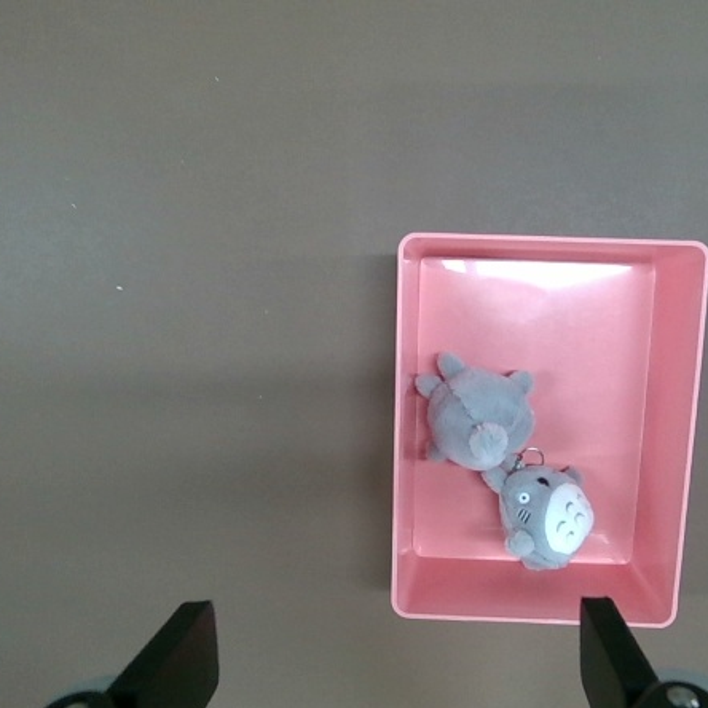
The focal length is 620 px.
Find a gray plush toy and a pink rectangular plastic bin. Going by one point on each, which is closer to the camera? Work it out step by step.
Gray plush toy: pixel (479, 410), depth ≈ 52.3 cm
Pink rectangular plastic bin: pixel (600, 318), depth ≈ 57.6 cm
Compare the depths: 52.3 < 57.6
Closer to the camera: gray plush toy
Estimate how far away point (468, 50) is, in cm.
54.4
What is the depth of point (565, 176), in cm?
55.9
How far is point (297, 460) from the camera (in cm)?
61.1
